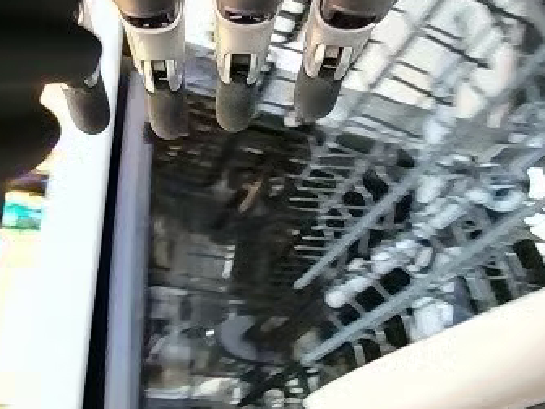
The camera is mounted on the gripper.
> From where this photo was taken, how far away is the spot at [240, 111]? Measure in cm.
18.1 cm, roughly.
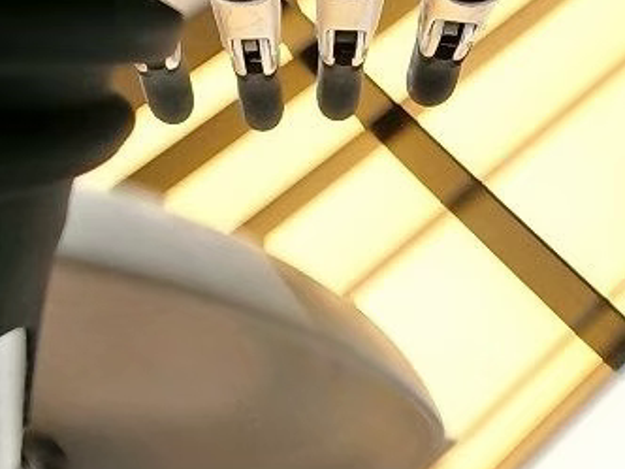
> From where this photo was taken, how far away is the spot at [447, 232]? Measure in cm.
90.5 cm, roughly.
